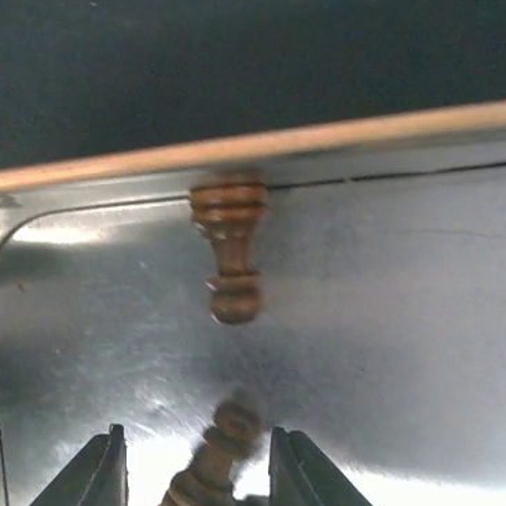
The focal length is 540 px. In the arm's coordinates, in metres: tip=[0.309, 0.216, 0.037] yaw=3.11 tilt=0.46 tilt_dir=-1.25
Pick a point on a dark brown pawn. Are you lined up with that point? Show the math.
Dark brown pawn: at (226, 204)
Going straight down, the gripper lands at: (216, 421)
Gap right in the picture ≈ 0.004 m
Gap up in the picture ≈ 0.046 m
Picture right, in the arm's axes = (cos(yaw), sin(yaw)) = (cos(3.11), sin(3.11)) = (-1.000, 0.032)
Picture up, in the arm's axes = (-sin(yaw), cos(yaw)) = (-0.032, -1.000)
Move = gap right · picture right + gap up · picture up = 0.004 · (-1.000, 0.032) + 0.046 · (-0.032, -1.000) = (-0.005, -0.046) m
Target = tip + move = (0.309, 0.216) + (-0.005, -0.046) = (0.304, 0.170) m
Length of the move = √((-0.005)² + (-0.046)²) = 0.046 m
Lined up (within 0.02 m)? 0.046 ≥ 0.02, so no
